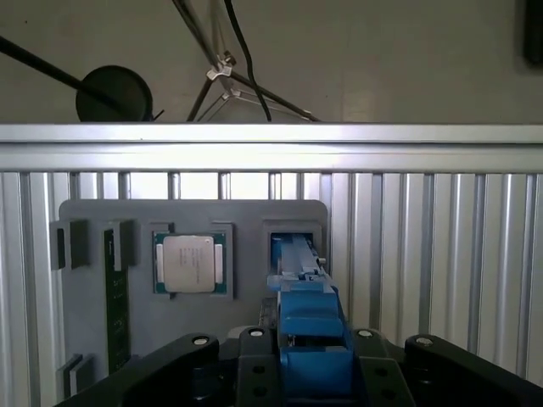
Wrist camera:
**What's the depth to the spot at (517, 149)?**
around 0.258 meters

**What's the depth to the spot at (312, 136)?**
around 0.256 meters

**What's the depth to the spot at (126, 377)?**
around 0.080 meters

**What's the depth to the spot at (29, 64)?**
around 0.704 meters

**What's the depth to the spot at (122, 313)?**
around 0.251 meters

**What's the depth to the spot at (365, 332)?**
around 0.105 meters

